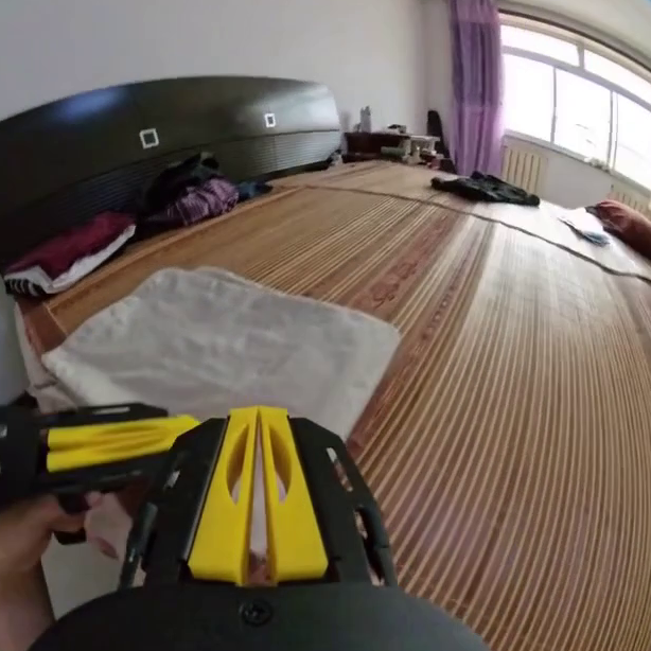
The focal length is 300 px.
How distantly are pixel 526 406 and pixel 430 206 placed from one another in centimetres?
81.1

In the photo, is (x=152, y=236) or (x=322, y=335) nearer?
(x=322, y=335)

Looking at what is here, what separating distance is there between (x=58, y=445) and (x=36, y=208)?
121.1cm

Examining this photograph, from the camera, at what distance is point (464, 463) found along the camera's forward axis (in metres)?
0.270

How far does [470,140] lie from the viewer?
3.331 metres

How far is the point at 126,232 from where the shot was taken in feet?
2.438

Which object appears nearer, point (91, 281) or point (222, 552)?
point (222, 552)

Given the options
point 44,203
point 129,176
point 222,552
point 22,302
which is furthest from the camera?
point 129,176

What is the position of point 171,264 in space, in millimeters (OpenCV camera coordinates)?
(-361, -158, 649)

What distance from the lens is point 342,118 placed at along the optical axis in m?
2.080

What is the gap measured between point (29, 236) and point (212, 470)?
1.302 metres

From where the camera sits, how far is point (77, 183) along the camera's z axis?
2.764 feet

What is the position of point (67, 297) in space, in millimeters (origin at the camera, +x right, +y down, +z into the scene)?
(-616, -96, 549)

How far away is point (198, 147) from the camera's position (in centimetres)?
122.7

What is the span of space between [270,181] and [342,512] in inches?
67.04

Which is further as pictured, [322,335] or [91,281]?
[91,281]

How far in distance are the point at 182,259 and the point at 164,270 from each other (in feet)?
0.578

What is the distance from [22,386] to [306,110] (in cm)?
229.8

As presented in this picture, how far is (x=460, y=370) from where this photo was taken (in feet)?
1.235

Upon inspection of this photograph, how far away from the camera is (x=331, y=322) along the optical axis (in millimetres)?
380

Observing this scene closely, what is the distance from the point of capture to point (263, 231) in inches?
30.56

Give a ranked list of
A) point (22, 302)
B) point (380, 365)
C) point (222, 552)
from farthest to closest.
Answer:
1. point (22, 302)
2. point (380, 365)
3. point (222, 552)

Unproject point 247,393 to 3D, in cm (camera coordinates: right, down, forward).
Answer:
(-8.1, 7.1, 30.0)
